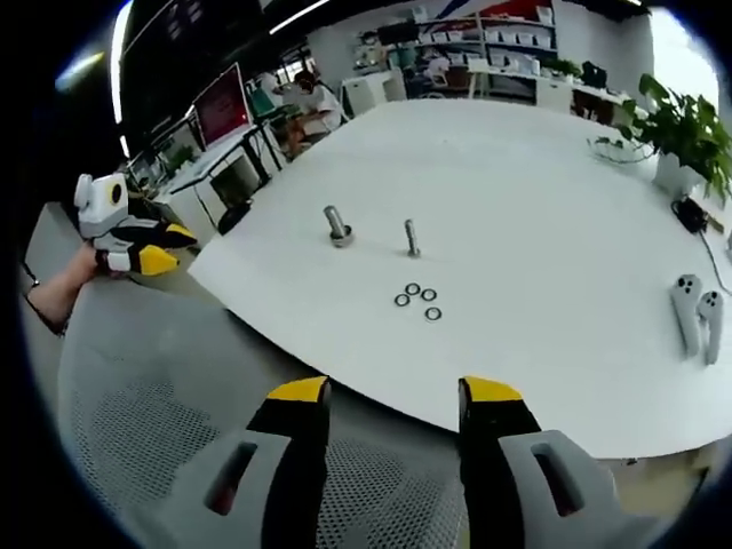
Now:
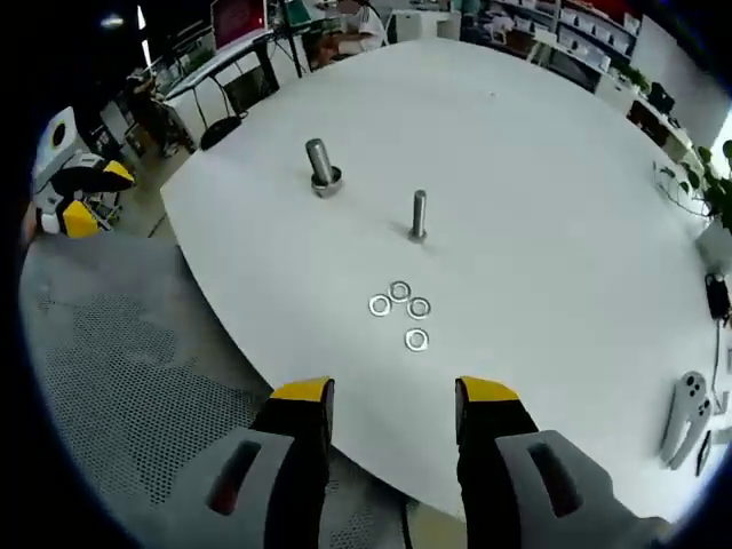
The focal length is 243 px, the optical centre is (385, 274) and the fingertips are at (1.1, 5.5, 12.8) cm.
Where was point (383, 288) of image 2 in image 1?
[401, 290]
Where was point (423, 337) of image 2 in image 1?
[437, 312]
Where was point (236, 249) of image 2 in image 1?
[282, 296]
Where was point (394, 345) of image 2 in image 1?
[417, 321]
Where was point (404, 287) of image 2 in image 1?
[415, 286]
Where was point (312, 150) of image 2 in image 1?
[329, 214]
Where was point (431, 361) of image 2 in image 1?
[447, 327]
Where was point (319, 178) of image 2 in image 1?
[336, 234]
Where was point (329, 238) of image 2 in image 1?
[354, 271]
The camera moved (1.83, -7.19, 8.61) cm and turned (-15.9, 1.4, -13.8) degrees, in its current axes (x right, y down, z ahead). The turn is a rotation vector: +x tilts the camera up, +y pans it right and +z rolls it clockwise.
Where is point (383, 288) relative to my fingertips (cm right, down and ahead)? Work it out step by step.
In image 1: (401, 290)
Lens distortion: small
With the camera's turn undone = (401, 290) rotated by (15.9, -1.4, 13.8) degrees = (399, 225)
Disparity in y = 225 - 288 = -63 px
Pixels from centre = 225 - 274 = -49 px
Depth = (focal length × move down - pixels from centre × move ahead) / disparity = (243 × (-7.19) - (-49) × 8.61) / (-63) = (-1747.17 - (-421.89)) / (-63) = -1325.28 / (-63) = 21.0 cm
Right of the camera = (x - centre x) × depth / focal length = (383 - 385) × 21.0 / 243 = -0.2 cm
Down from the camera = (y - centre y) × depth / focal length = (288 - 274) × 21.0 / 243 = 1.2 cm
From the fingertips = (right, down, depth) - fingertips = (-0.2, 1.2, 21.0) - (1.1, 5.5, 12.8) = (-1.3, -4.3, 8.2) cm
Between the fingers? no
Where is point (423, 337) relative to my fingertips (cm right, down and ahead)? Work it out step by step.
In image 1: (437, 312)
Lens distortion: small
With the camera's turn undone = (437, 312) rotated by (15.9, -1.4, 13.8) degrees = (428, 255)
Disparity in y = 255 - 337 = -82 px
Pixels from centre = 255 - 274 = -19 px
Depth = (focal length × move down - pixels from centre × move ahead) / disparity = (243 × (-7.19) - (-19) × 8.61) / (-82) = (-1747.17 - (-163.59)) / (-82) = -1583.58 / (-82) = 19.3 cm
Right of the camera ≈ 3.2 cm
Down from the camera ≈ 5.2 cm
From the fingertips = (right, down, depth) - fingertips = (3.2, 5.2, 19.3) - (1.1, 5.5, 12.8) = (2.1, -0.3, 6.5) cm
Between the fingers? no
